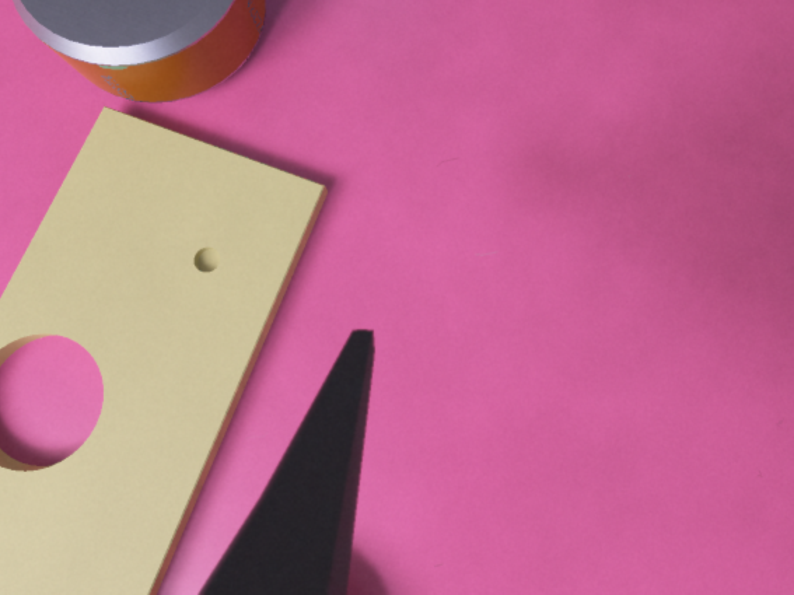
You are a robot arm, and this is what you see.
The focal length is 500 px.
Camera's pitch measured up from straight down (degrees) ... 7
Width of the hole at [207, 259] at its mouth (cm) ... 1.0
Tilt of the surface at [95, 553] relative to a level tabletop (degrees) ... 0
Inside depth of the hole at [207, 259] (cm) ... 0.4
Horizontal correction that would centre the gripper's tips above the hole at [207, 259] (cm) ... 11.9
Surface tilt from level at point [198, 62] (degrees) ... 90
